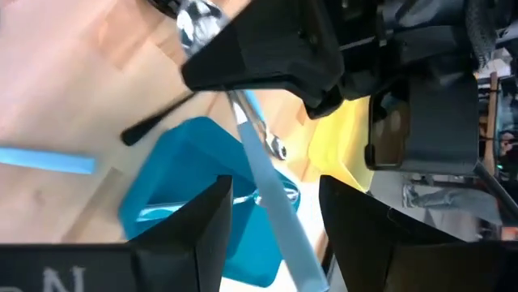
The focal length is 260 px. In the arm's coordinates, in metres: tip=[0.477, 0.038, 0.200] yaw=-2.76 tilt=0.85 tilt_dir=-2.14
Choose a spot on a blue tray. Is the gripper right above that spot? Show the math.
Blue tray: at (197, 153)
Spot straight below the gripper: (258, 188)
Error right in the picture ≈ 0.072 m (as if seen from straight overhead; perspective puts the point's pixel left of the landing spot)
Error up in the picture ≈ 0.027 m
Picture right, in the arm's axes = (cos(yaw), sin(yaw)) = (cos(-2.76), sin(-2.76)) = (-0.928, -0.372)
Picture up, in the arm's axes = (-sin(yaw), cos(yaw)) = (0.372, -0.928)
Move = error right · picture right + error up · picture up = 0.072 · (-0.928, -0.372) + 0.027 · (0.372, -0.928) = (-0.057, -0.052) m
Target = tip + move = (0.477, 0.038) + (-0.057, -0.052) = (0.420, -0.014) m
Distance to move = √((-0.057)² + (-0.052)²) = 0.077 m
Lined up (within 0.02 m)? 0.077 ≥ 0.02, so no
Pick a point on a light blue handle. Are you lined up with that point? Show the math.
Light blue handle: at (47, 161)
Spot straight below the gripper: (258, 188)
Error right in the picture ≈ -0.065 m
Error up in the picture ≈ 0.015 m
Picture right, in the arm's axes = (cos(yaw), sin(yaw)) = (cos(-2.76), sin(-2.76)) = (-0.928, -0.372)
Picture up, in the arm's axes = (-sin(yaw), cos(yaw)) = (0.372, -0.928)
Move = error right · picture right + error up · picture up = -0.065 · (-0.928, -0.372) + 0.015 · (0.372, -0.928) = (0.066, 0.010) m
Target = tip + move = (0.477, 0.038) + (0.066, 0.010) = (0.543, 0.048) m
Distance to move = √(0.066² + 0.010²) = 0.067 m
Lined up (within 0.02 m)? 0.067 ≥ 0.02, so no
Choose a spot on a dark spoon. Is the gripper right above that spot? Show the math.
Dark spoon: at (137, 130)
Spot straight below the gripper: (258, 188)
Error right in the picture ≈ 0.003 m
Error up in the picture ≈ 0.046 m
Picture right, in the arm's axes = (cos(yaw), sin(yaw)) = (cos(-2.76), sin(-2.76)) = (-0.928, -0.372)
Picture up, in the arm's axes = (-sin(yaw), cos(yaw)) = (0.372, -0.928)
Move = error right · picture right + error up · picture up = 0.003 · (-0.928, -0.372) + 0.046 · (0.372, -0.928) = (0.014, -0.044) m
Target = tip + move = (0.477, 0.038) + (0.014, -0.044) = (0.491, -0.006) m
Distance to move = √(0.014² + (-0.044)²) = 0.046 m
Lined up (within 0.02 m)? 0.046 ≥ 0.02, so no
